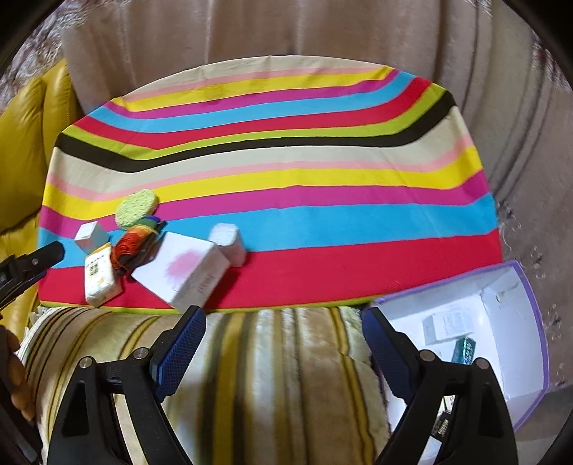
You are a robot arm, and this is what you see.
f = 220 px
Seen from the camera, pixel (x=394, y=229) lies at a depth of 25 cm.
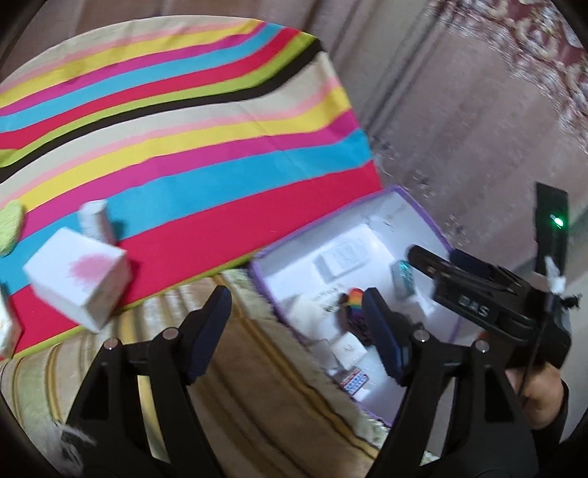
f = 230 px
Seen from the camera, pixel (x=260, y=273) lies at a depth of 20 cm.
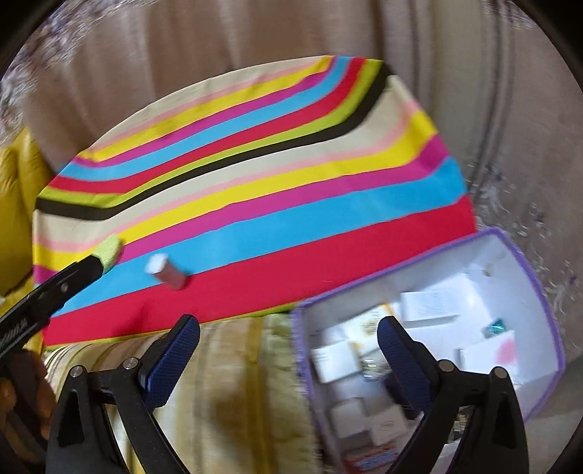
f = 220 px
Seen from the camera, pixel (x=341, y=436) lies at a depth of 17 cm.
